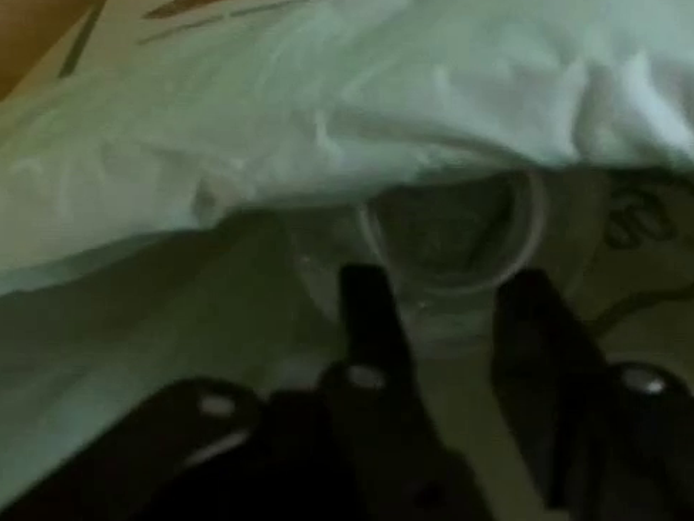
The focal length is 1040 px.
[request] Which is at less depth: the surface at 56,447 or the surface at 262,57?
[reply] The surface at 262,57
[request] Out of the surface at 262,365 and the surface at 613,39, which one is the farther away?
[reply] The surface at 262,365
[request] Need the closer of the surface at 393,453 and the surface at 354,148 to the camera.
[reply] The surface at 393,453
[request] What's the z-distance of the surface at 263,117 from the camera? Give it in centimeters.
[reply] About 13.3 cm
